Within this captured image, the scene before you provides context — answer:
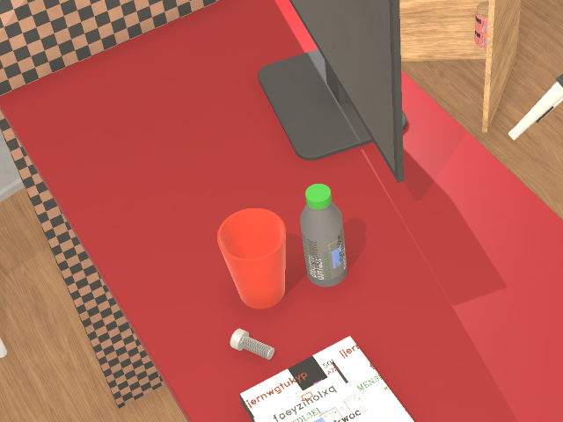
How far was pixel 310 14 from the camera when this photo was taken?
1.492 m

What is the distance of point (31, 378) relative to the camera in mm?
2419

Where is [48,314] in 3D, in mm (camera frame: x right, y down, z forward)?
(-563, 250, 2538)

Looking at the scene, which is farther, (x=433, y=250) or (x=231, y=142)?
(x=231, y=142)

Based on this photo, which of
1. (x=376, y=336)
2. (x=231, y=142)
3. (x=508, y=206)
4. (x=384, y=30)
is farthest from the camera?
(x=231, y=142)

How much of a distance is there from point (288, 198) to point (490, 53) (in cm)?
130.1

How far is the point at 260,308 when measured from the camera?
1.322 m

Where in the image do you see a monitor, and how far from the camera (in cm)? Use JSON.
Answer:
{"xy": [349, 66], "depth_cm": 137.6}

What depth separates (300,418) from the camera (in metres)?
1.188

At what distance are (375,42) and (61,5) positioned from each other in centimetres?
59.7

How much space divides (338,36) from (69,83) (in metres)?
0.492

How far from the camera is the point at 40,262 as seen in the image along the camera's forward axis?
2651mm

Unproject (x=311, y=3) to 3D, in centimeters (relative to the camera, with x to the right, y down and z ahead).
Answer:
(4.2, -29.1, 146.6)

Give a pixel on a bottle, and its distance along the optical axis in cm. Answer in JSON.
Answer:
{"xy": [323, 237], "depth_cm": 126.3}

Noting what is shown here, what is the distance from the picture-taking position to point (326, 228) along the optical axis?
125.6 centimetres

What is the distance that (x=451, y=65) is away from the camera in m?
2.983

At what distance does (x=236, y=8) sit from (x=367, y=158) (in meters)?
0.418

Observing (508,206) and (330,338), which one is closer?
(330,338)

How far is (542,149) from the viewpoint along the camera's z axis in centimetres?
273.1
